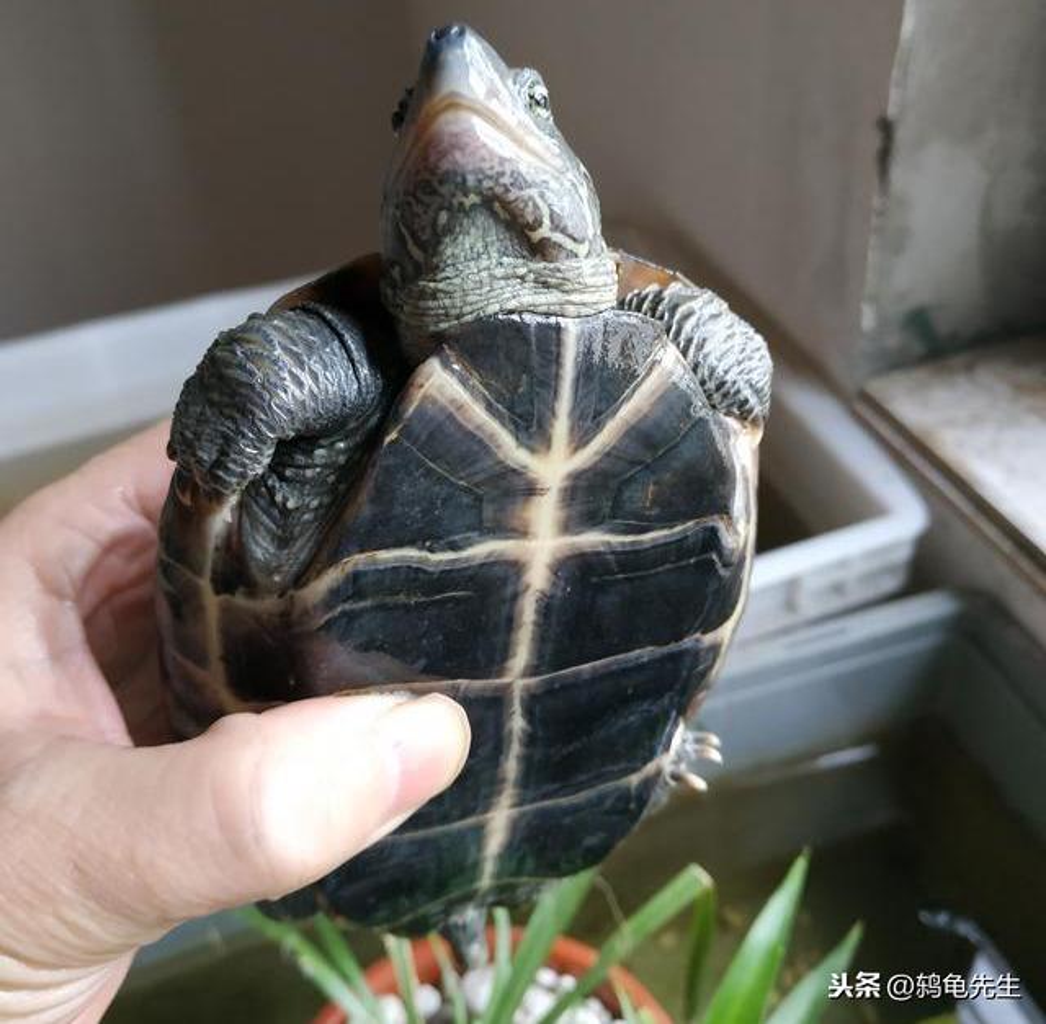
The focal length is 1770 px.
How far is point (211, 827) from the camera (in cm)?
27.6
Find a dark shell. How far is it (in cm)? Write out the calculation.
Pixel: (512, 600)
Opposite edges: (335, 908), (659, 325)
Apparent span = sqrt((659 - 335)**2 + (908 - 325)**2) = 667 px
True span ~ 11.0 cm
Distance from the camera = focal length * true span / apparent span = 1770 * 11.0 / 667 = 29.2 cm
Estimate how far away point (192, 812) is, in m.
0.276
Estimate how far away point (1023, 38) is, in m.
0.426
